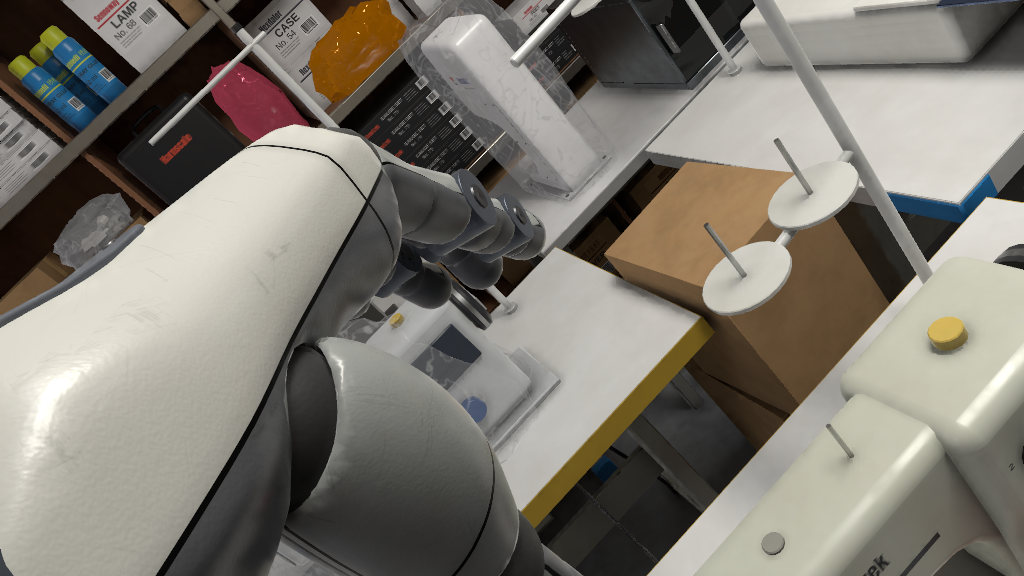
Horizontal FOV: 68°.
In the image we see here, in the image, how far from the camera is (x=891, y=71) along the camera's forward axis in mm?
1326

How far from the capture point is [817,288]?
48.24 inches

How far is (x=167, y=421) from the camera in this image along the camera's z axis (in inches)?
3.04

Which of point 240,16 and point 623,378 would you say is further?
point 240,16

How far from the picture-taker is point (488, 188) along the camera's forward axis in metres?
2.510

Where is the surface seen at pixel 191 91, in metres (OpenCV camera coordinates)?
(-1.015, -0.622, 2.425)

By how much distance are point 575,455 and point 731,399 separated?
1.661ft

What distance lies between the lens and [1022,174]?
1925 millimetres

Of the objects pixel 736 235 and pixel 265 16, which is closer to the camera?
pixel 736 235

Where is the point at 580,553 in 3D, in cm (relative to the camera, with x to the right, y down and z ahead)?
(14.8, 57.4, 165.6)

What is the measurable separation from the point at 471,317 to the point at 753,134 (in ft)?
2.190

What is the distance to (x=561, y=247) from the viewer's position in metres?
1.767

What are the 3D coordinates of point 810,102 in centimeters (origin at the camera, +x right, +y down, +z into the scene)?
(55.6, -34.6, 142.7)

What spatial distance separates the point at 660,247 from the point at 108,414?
125.4cm

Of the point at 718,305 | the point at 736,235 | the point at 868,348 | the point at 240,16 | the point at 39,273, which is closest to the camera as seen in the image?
the point at 868,348

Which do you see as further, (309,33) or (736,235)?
(309,33)

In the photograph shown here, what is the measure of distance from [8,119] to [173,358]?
2.298m

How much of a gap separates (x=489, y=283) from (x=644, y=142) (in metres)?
1.633

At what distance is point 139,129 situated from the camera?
239.8 cm

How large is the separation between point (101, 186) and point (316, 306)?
2.635 m

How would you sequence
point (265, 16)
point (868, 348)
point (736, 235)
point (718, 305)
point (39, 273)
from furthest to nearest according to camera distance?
point (265, 16)
point (39, 273)
point (736, 235)
point (718, 305)
point (868, 348)

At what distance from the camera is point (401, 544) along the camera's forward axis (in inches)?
4.05

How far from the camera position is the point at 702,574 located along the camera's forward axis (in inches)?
23.57
